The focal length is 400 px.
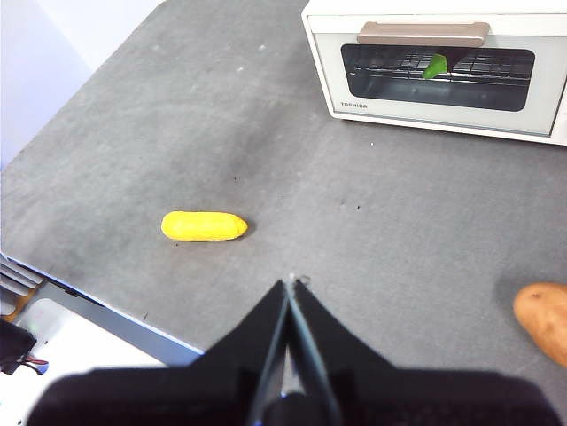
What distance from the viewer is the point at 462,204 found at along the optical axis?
0.506 m

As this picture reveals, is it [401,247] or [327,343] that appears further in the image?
[401,247]

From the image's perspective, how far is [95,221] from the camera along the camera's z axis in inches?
26.94

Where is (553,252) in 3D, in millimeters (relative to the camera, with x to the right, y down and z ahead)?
(290, 45, 443)

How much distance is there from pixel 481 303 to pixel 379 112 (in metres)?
0.290

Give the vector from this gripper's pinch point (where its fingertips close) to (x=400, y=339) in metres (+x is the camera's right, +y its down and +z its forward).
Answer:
(0.120, 0.114, 0.306)

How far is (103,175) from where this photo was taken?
0.747 m

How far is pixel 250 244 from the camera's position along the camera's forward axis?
568 millimetres

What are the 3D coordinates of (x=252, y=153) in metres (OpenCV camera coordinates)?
(-0.065, -0.098, 0.667)

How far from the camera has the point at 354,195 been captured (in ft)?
1.840

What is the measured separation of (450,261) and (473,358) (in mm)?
110

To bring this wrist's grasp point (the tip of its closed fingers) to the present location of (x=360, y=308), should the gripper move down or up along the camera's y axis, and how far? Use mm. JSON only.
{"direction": "down", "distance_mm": 88}

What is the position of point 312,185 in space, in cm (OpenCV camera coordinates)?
(3.2, -4.0, 59.3)

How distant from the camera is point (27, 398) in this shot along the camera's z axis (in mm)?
525

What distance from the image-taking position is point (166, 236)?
0.621m

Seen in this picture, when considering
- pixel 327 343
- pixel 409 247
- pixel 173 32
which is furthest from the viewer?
pixel 173 32

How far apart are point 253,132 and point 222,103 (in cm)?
11.7

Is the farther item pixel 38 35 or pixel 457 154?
pixel 38 35

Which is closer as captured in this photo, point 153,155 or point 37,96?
point 153,155

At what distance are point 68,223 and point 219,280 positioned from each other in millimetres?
335

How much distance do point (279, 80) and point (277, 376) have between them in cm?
70.6

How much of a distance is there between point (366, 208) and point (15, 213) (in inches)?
25.96

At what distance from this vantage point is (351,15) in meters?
0.459

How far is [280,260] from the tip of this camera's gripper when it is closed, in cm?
40.7

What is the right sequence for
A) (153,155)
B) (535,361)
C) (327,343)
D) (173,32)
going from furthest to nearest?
1. (173,32)
2. (153,155)
3. (535,361)
4. (327,343)

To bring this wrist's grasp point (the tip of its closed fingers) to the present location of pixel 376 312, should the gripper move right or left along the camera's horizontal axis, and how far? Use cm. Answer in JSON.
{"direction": "right", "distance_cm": 10.0}

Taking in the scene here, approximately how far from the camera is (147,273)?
23.30 inches
